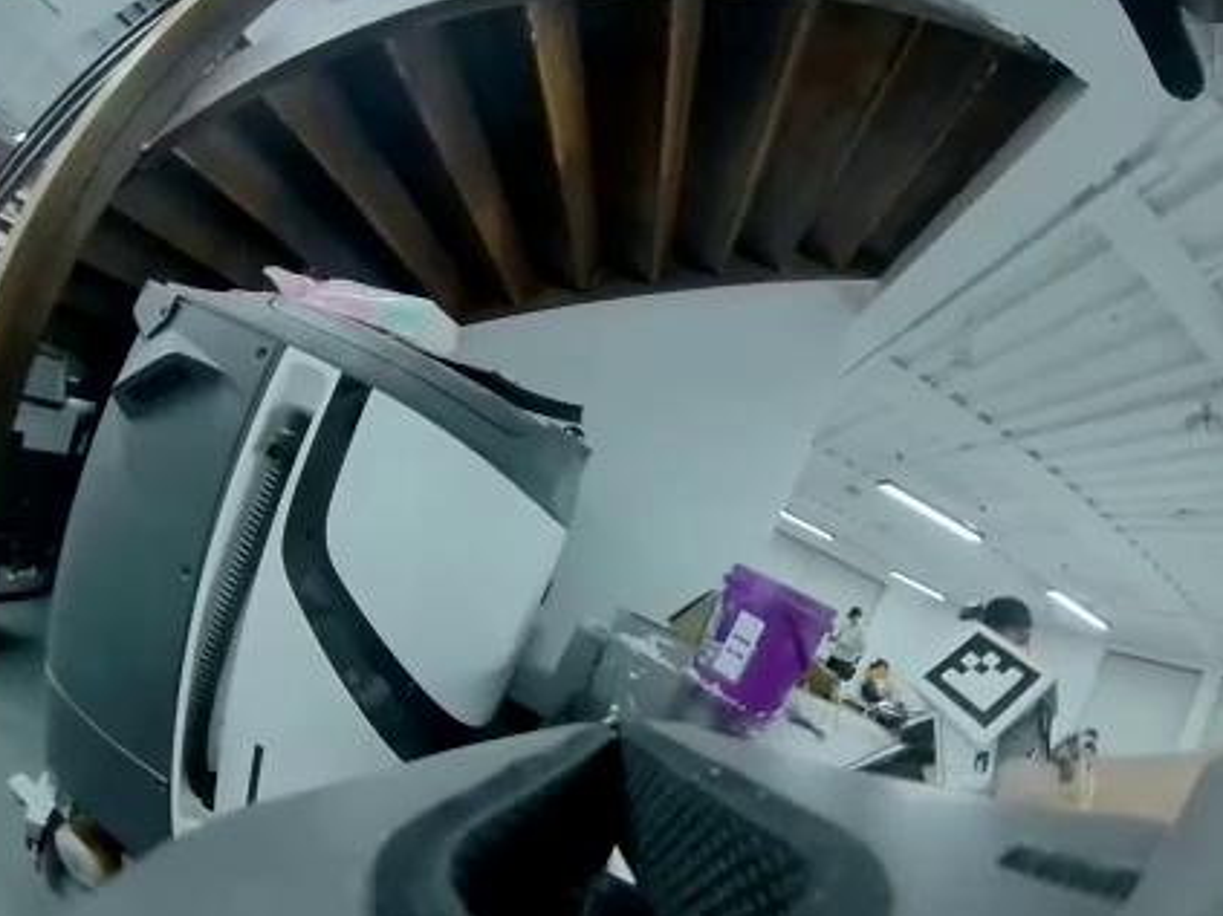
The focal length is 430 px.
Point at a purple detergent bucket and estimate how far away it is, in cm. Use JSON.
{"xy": [770, 628], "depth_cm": 51.1}
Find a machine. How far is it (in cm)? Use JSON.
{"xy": [322, 524], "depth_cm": 40.2}
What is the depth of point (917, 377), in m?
2.27
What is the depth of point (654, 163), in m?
1.01
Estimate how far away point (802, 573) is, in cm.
587.1
